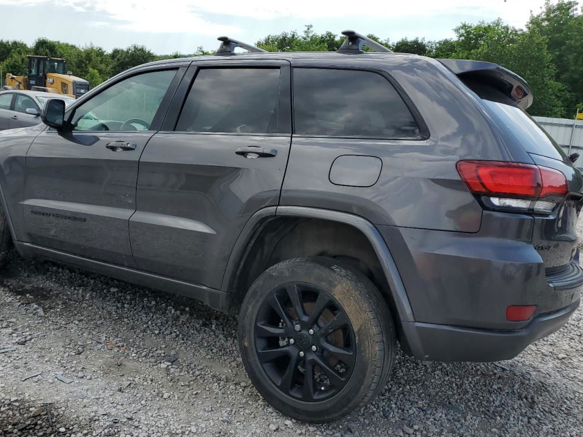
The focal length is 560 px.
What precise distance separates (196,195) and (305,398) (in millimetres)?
1204

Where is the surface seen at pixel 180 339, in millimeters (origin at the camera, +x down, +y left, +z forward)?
(797, 731, 3648)

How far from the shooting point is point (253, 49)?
360cm

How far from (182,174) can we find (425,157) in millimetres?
1362

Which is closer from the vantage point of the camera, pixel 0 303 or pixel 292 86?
pixel 292 86

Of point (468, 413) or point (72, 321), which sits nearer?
point (468, 413)

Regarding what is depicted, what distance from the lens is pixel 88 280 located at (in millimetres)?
4567

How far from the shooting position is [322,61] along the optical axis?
2.96 metres

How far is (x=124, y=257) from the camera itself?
135 inches

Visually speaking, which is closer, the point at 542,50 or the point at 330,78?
the point at 330,78

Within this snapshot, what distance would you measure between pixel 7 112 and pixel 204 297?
12.3 metres

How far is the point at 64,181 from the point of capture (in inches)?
145

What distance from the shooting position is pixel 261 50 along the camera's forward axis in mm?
3567

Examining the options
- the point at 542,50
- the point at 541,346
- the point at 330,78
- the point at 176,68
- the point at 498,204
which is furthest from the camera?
the point at 542,50

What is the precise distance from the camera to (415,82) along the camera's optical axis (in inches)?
104

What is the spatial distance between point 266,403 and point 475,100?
1833mm

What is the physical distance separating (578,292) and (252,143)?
1.79 metres

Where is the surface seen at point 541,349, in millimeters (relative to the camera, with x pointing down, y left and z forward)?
(932, -1780, 4052)

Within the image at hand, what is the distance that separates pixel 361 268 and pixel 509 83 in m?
1.22

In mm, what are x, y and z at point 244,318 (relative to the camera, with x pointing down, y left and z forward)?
(520, 247, 2886)

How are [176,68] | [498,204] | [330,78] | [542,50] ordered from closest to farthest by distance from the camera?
[498,204], [330,78], [176,68], [542,50]

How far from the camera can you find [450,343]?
244 cm

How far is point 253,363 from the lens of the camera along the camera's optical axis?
285 centimetres
